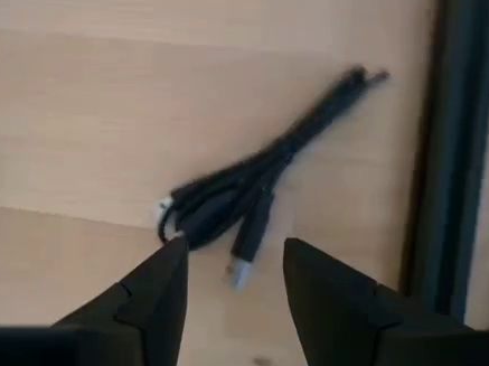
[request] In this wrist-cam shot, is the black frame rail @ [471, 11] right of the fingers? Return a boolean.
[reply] true
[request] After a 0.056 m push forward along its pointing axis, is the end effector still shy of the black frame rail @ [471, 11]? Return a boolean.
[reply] true
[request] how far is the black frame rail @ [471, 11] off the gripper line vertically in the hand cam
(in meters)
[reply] up 0.074 m
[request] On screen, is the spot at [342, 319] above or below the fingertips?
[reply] below
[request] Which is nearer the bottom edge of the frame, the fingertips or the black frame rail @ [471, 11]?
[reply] the fingertips
